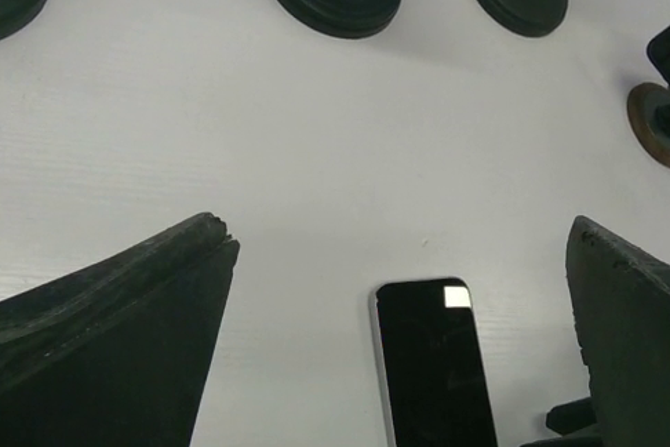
[request] depth from camera for the black base plate at (343, 0)
A: 27.6 centimeters
B: 44.2 centimeters
[reply] B
[request] Lateral offset direction of the black base plate at (343, 0) relative to the TCP: left or right?
A: left
B: right
[reply] A
